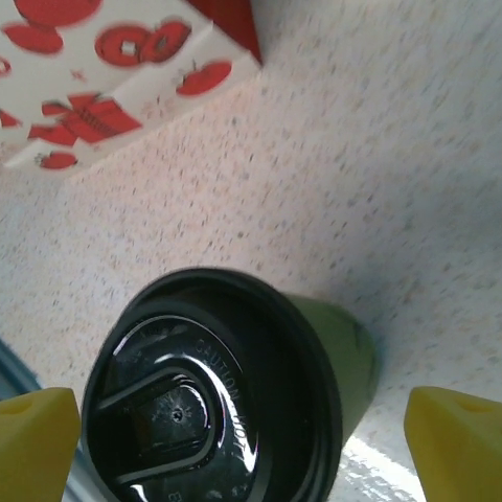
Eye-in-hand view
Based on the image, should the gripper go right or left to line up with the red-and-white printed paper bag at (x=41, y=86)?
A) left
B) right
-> A
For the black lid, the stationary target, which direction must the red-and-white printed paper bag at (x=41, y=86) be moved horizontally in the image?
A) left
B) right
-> B
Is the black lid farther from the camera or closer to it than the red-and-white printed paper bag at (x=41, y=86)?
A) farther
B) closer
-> B
